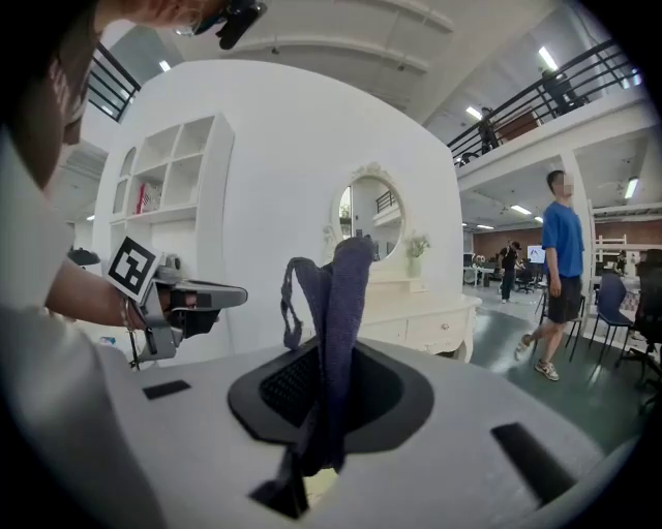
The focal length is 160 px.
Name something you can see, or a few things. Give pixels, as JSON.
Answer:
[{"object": "blue shirt", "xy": [564, 270]}]

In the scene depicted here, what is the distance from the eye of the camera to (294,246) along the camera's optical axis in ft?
3.140

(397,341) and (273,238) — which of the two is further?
(273,238)

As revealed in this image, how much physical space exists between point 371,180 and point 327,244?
557 millimetres

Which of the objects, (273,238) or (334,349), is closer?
(334,349)

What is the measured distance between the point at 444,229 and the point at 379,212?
586mm

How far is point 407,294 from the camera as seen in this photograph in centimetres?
88.5

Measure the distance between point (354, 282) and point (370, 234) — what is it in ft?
3.246

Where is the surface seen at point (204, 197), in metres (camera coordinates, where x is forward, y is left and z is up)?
(0.666, 0.695, 0.336)

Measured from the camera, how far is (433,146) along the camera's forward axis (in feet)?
3.560

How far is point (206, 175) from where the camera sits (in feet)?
2.138

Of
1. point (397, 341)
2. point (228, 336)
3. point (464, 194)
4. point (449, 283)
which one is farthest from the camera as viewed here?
point (464, 194)

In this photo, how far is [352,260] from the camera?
97 mm

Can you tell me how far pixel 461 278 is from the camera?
1143mm

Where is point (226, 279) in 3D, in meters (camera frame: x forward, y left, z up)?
(0.904, 0.705, -0.129)

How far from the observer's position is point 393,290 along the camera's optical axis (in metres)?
0.967

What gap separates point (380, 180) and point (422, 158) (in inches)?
20.11

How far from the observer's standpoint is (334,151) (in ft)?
3.113
